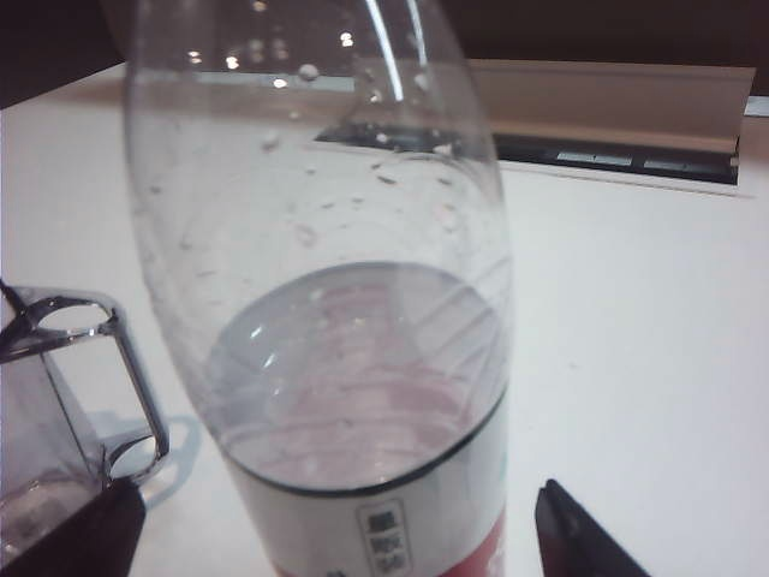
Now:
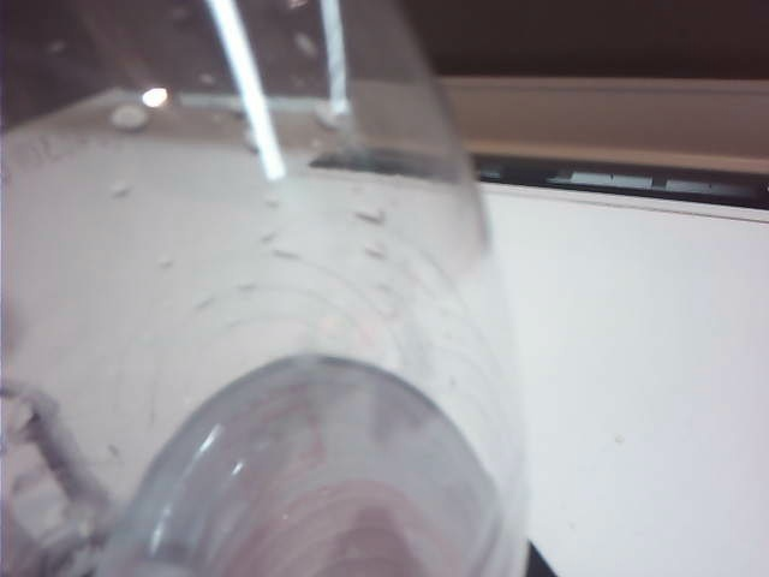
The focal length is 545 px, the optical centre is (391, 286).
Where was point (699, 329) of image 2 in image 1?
[658, 283]
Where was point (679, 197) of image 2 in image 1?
[654, 173]
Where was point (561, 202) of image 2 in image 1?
[549, 176]
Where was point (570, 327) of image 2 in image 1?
[548, 280]
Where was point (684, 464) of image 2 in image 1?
[632, 384]
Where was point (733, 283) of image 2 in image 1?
[692, 245]
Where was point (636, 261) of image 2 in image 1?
[610, 227]
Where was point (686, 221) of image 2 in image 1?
[658, 194]
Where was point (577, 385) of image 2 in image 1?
[550, 325]
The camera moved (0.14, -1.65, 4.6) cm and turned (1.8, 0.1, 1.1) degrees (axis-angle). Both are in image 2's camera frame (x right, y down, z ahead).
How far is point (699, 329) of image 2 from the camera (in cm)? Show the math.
Match in image 1: (658, 283)
Lens distortion: small
With the camera's turn undone = (658, 283) rotated by (-1.8, -0.1, -1.1) degrees = (657, 295)
Parallax in x = 657 - 699 = -42 px
Pixels from centre = 657 - 391 = 266 px
Depth = (focal length × move right - pixels from centre × move ahead) / parallax = (545 × 0.14 - 266 × 4.6) / (-42) = (76.3 - 1223.6) / (-42) = -1147.3 / (-42) = 27.3 cm
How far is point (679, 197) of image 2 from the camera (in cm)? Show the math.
Match in image 1: (654, 173)
Lens distortion: small
With the camera's turn undone = (654, 173) rotated by (-1.8, -0.1, -1.1) degrees = (649, 186)
Parallax in x = 649 - 679 = -30 px
Pixels from centre = 649 - 391 = 258 px
Depth = (focal length × move right - pixels from centre × move ahead) / parallax = (545 × 0.14 - 258 × 4.6) / (-30) = (76.3 - 1186.8) / (-30) = -1110.5 / (-30) = 37.0 cm
